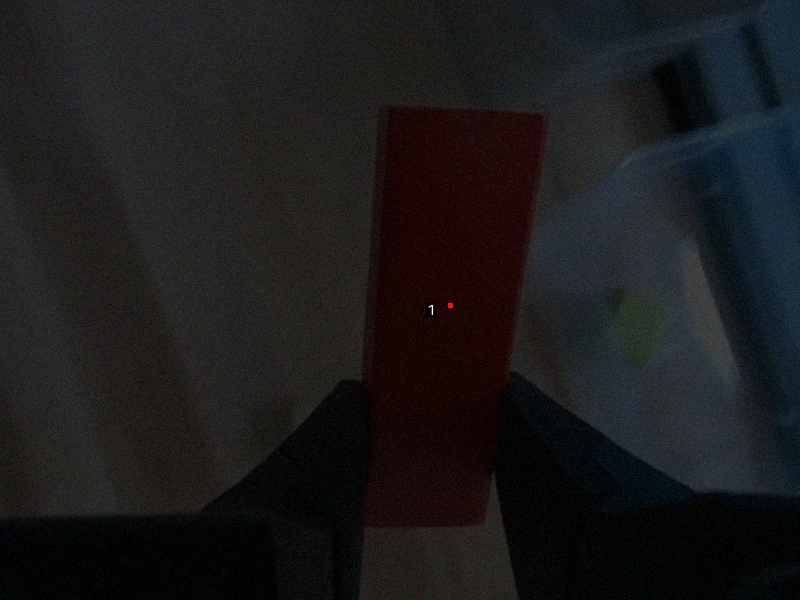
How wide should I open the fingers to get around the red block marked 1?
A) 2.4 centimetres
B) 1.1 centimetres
A) 2.4 centimetres
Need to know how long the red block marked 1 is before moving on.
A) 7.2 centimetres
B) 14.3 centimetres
A) 7.2 centimetres
